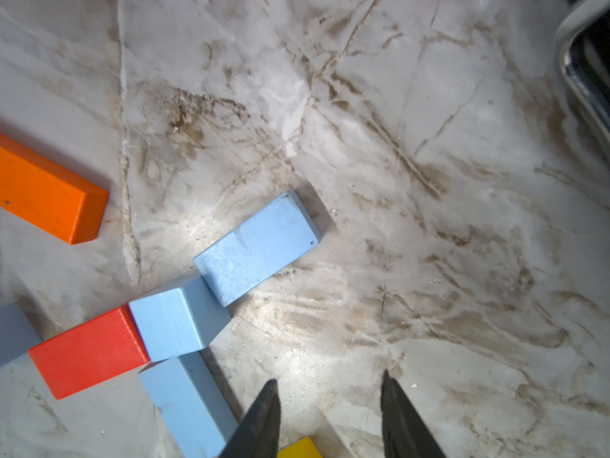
> From the camera's perspective, if the gripper moves sideways to knock the red bar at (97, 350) aside, is the gripper side farthest from the red bar its right or left?
Right
> If a robot mixed up left and right and fetched what it thought was the right one of the red bar and the matte light-blue rectangular bar block at (279, 233) in this image, which would it bring, the matte light-blue rectangular bar block at (279, 233) or the red bar?
The red bar
> Which way in the image should the blue block at (181, 317) be dragged so it ends up nearer the matte light-blue rectangular bar block at (279, 233), left or right?
Right
> Of the two upright gridlines in a rule-of-thirds overlay, which one, right or left, is more distant from the blue block at (181, 317)?
Right
